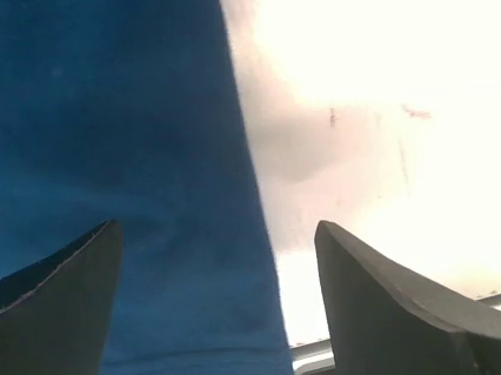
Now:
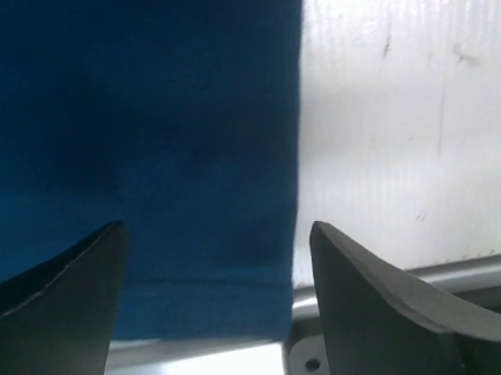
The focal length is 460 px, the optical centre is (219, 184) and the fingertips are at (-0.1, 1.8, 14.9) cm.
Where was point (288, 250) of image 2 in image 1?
[278, 317]
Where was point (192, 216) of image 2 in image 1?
[181, 297]
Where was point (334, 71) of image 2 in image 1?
[287, 147]
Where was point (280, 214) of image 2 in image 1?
[263, 286]
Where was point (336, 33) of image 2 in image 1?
[280, 113]
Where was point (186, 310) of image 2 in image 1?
out of view
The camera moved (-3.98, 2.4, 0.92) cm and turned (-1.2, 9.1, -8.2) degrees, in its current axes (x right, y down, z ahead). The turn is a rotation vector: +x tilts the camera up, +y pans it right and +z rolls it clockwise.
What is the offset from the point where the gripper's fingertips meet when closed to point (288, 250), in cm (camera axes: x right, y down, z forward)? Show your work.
Match in image 1: (278, 317)
Lens distortion: small
With the camera's turn undone = (278, 317) rotated by (1.2, -9.1, 8.2) degrees = (186, 308)
Shift in x = 186 - 288 = -102 px
Pixels from centre = 186 - 219 = -33 px
Depth = (focal length * move right - pixels from centre * move ahead) / shift = (460 * (-3.98) - (-33) * 0.92) / (-102) = (-1830.8 - (-30.36)) / (-102) = -1800.44 / (-102) = 17.7 cm
Right of the camera = (x - centre x) * depth / focal length = (288 - 219) * 17.7 / 460 = 2.7 cm
Down from the camera = (y - centre y) * depth / focal length = (250 - 184) * 17.7 / 460 = 2.5 cm
From the fingertips = (right, down, depth) - fingertips = (2.7, 2.5, 17.7) - (-0.1, 1.8, 14.9) = (2.8, 0.7, 2.8) cm
Is that point where the fingertips would close? no
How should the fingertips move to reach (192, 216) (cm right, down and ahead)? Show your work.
Match in image 1: (181, 297)
Lens distortion: small
With the camera's turn undone = (181, 297) rotated by (1.2, -9.1, 8.2) degrees = (91, 278)
Shift in x = 91 - 192 = -101 px
Pixels from centre = 91 - 219 = -128 px
Depth = (focal length * move right - pixels from centre * move ahead) / shift = (460 * (-3.98) - (-128) * 0.92) / (-101) = (-1830.8 - (-117.76)) / (-101) = -1713.04 / (-101) = 17.0 cm
Right of the camera = (x - centre x) * depth / focal length = (192 - 219) * 17.0 / 460 = -1.0 cm
Down from the camera = (y - centre y) * depth / focal length = (216 - 184) * 17.0 / 460 = 1.2 cm
From the fingertips = (right, down, depth) - fingertips = (-1.0, 1.2, 17.0) - (-0.1, 1.8, 14.9) = (-0.9, -0.6, 2.1) cm
Is that point where the fingertips would close? no
